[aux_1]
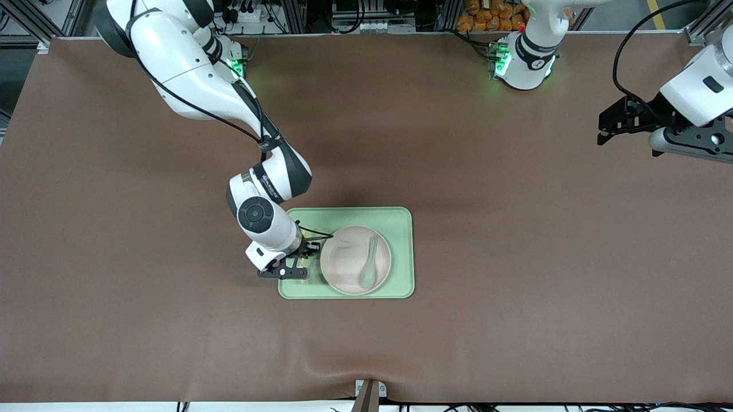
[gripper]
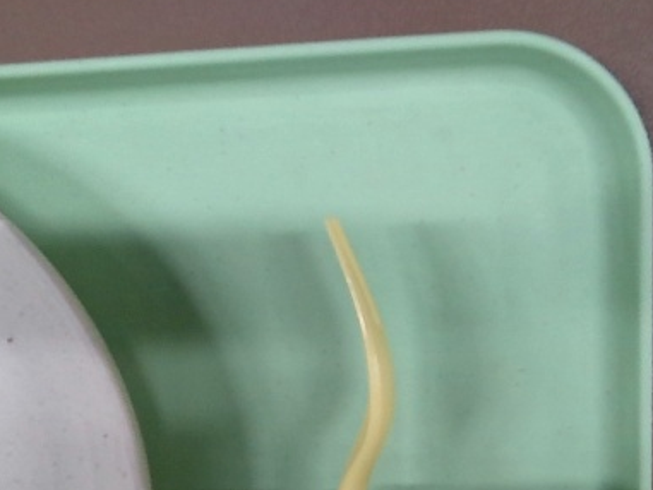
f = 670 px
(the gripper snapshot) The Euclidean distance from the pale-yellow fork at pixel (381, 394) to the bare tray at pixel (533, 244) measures 5.2 centimetres.
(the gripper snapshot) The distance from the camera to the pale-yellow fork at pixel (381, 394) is 15.3 centimetres.
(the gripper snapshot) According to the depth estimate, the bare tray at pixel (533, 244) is 15.9 centimetres from the camera.
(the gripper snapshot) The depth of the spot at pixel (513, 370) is 16.0 centimetres.
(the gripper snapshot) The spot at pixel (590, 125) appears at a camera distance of 15.5 centimetres.
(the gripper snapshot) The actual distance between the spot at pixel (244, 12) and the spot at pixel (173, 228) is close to 5.7 centimetres.
